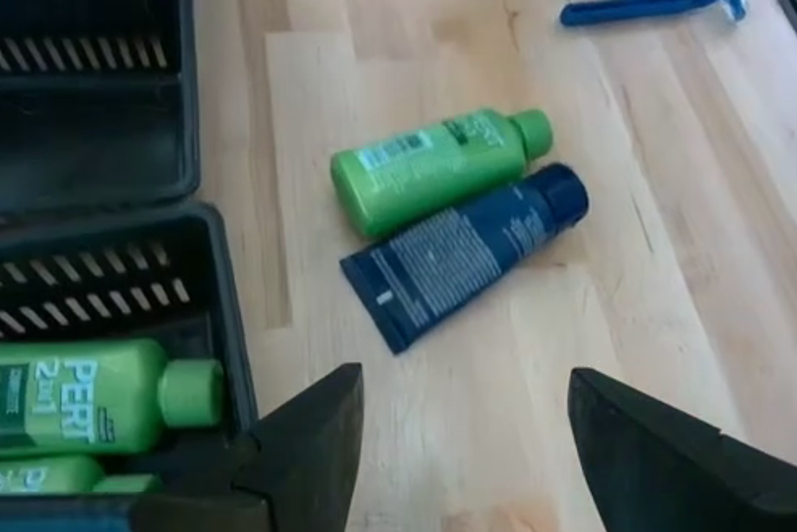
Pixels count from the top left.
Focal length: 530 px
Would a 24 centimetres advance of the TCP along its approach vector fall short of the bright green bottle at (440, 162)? no
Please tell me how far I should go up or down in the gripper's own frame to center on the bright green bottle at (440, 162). 3.4 centimetres up
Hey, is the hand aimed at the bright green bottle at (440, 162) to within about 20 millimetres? no
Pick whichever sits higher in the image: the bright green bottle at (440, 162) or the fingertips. the bright green bottle at (440, 162)
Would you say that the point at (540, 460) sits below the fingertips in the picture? yes
